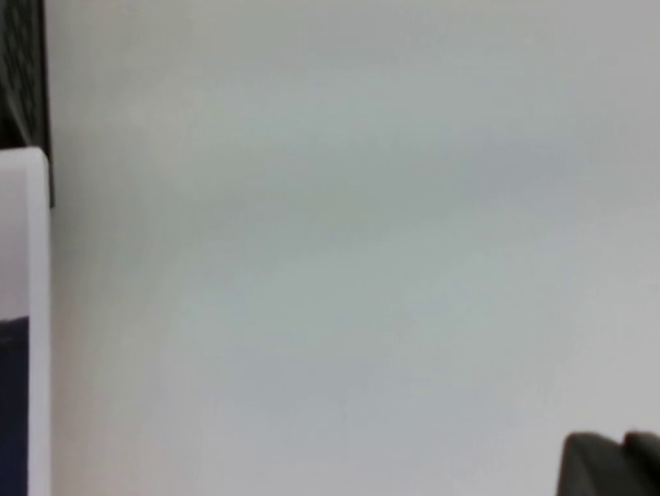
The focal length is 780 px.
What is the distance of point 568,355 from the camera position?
409 millimetres

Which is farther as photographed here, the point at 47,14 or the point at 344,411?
the point at 47,14

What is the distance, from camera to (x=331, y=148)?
0.451 meters

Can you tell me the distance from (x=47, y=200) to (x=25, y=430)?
105 mm

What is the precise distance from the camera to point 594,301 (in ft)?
1.394

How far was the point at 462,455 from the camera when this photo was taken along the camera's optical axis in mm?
380

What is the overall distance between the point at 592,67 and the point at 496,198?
4.62 inches

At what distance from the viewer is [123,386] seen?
37.6 cm

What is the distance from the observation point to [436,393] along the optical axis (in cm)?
39.3

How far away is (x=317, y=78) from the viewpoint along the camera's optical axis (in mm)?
472

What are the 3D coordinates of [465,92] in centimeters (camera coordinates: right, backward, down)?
(8.1, -47.9, -9.3)

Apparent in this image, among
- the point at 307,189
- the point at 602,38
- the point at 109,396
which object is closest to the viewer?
the point at 109,396

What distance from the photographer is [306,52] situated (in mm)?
480

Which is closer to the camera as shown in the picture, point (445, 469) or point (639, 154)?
point (445, 469)

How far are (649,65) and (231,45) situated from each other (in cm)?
25.7

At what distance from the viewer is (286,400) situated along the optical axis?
0.382 metres

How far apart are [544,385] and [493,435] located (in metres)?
0.039

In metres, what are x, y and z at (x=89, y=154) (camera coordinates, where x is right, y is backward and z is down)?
(-0.132, -0.432, -0.051)

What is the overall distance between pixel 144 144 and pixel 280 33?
11.3 centimetres

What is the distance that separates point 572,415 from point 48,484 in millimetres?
249

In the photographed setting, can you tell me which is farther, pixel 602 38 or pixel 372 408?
pixel 602 38

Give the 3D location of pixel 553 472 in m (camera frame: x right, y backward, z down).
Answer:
(0.108, -0.381, 0.108)

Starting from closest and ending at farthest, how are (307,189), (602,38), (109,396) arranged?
(109,396) → (307,189) → (602,38)
